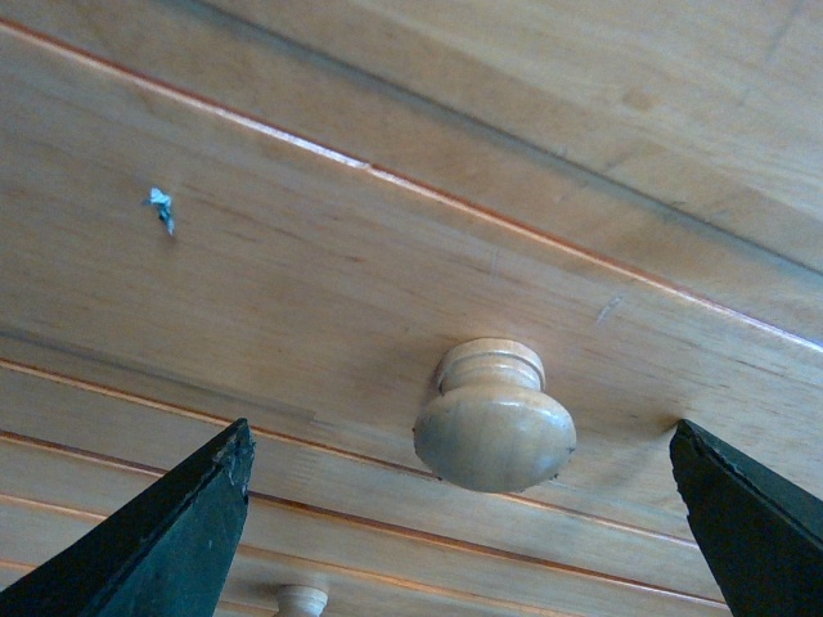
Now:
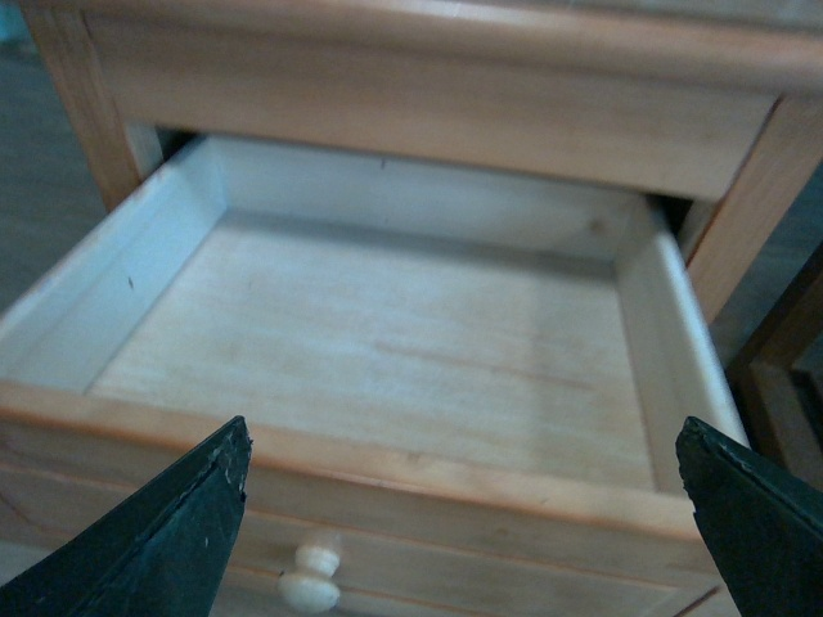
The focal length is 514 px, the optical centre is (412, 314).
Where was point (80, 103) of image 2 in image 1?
out of view
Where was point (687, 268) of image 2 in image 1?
out of view
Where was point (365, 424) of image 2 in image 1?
out of view
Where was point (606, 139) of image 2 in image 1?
out of view
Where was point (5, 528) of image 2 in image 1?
out of view
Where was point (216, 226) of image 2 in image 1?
out of view
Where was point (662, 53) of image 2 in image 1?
out of view
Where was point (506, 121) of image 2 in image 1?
out of view
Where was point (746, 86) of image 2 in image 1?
out of view
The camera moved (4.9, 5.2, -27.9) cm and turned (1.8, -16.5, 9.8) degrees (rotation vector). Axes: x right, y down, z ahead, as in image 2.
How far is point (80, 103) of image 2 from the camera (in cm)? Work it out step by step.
In image 1: out of view, so can't triangulate
Depth by eye ≈ 32.1 cm
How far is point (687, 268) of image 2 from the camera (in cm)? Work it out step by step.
In image 1: out of view, so can't triangulate
Depth by eye ≈ 33.7 cm
